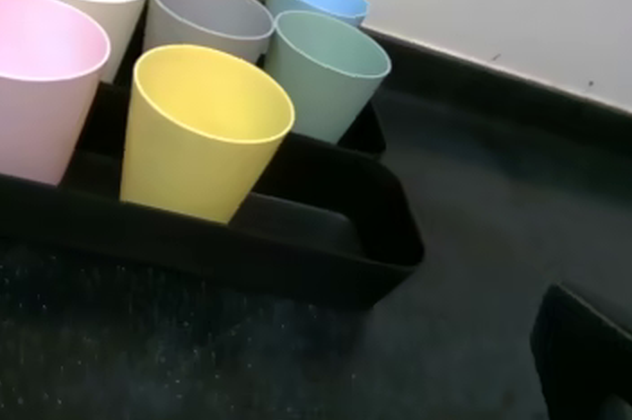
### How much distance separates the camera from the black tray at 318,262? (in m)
0.302 m

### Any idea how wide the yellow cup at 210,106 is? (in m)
0.070 m

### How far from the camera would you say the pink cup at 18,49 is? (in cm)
30.3 cm

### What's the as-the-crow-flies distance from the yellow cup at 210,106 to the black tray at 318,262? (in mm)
103 mm

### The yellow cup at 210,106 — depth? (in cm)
32.8 cm

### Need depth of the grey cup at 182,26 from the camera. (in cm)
34.5 cm

